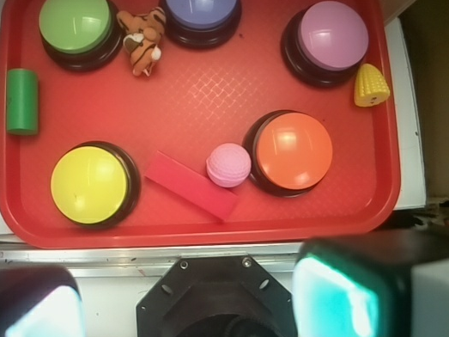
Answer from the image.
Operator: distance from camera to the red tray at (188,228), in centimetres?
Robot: 28.0 cm
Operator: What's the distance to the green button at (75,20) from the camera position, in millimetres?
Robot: 257 mm
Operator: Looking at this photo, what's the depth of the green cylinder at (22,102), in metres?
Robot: 0.262 m
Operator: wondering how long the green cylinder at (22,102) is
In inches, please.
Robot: 2.5 in
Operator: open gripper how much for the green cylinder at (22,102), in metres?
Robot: 0.029 m
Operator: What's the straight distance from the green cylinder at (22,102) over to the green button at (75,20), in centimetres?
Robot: 9.2 cm
